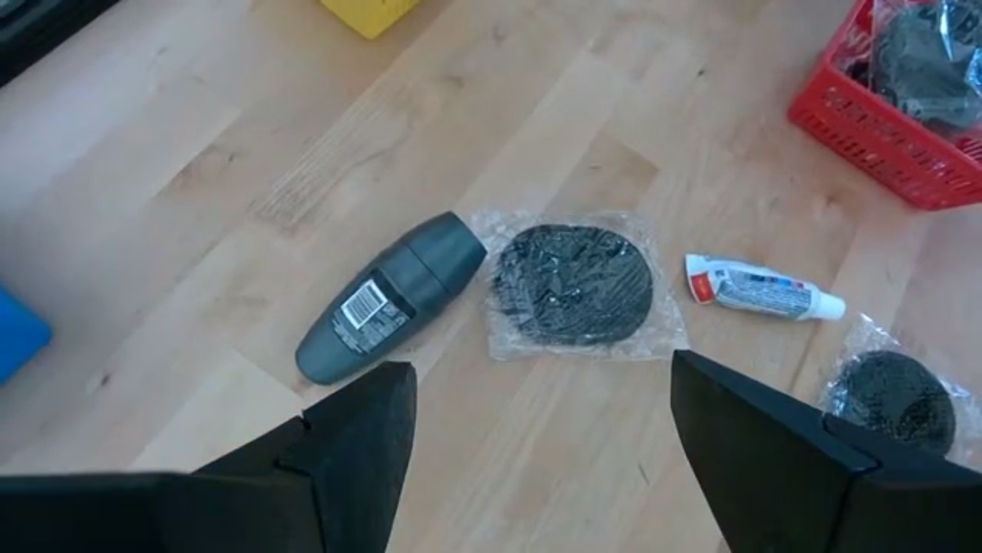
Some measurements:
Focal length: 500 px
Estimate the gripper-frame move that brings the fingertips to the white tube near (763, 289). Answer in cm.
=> It's 15.4 centimeters to the right, 5.3 centimeters down and 18.8 centimeters forward.
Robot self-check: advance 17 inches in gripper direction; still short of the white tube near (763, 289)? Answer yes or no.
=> No
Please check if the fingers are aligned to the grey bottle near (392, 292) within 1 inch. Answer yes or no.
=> No
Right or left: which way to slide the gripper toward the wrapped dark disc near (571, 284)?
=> It's right for the wrapped dark disc near (571, 284).
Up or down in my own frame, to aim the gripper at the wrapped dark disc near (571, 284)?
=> It's down.
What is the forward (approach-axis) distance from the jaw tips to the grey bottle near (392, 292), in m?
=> Around 0.137 meters to go.
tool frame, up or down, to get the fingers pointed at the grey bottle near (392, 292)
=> Move the gripper down.
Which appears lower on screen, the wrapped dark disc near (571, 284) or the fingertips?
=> In the camera image, the fingertips appear lower than the wrapped dark disc near (571, 284).
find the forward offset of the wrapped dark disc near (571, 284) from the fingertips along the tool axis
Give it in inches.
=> 7.2 inches in the pointing direction.
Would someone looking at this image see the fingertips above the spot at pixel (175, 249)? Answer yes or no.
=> No.
